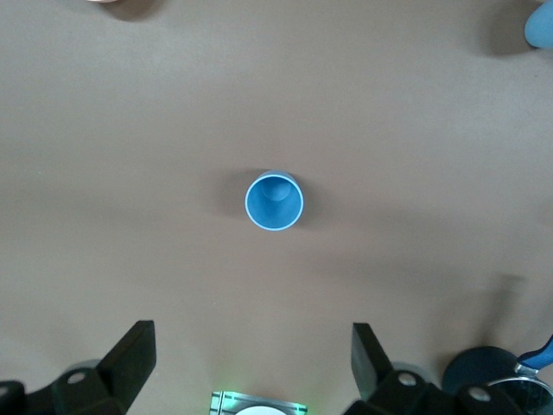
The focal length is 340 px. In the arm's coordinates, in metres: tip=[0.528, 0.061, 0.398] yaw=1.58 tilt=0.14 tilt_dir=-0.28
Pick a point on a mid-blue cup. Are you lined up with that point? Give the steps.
Mid-blue cup: at (274, 201)
Going straight down, the gripper lands at: (278, 185)
Error right in the image ≈ -0.007 m
Error up in the image ≈ -0.026 m
Image right, in the arm's axes = (cos(yaw), sin(yaw)) = (cos(1.58), sin(1.58)) = (-0.009, 1.000)
Image up, in the arm's axes = (-sin(yaw), cos(yaw)) = (-1.000, -0.009)
Move = error right · image right + error up · image up = -0.007 · (-0.009, 1.000) + (-0.026) · (-1.000, -0.009) = (0.026, -0.007) m
Goal = tip + move = (0.528, 0.061) + (0.026, -0.007) = (0.554, 0.054) m
Length of the move = √(0.026² + (-0.007)²) = 0.027 m
Lined up (within 0.02 m)? 0.027 ≥ 0.02, so no
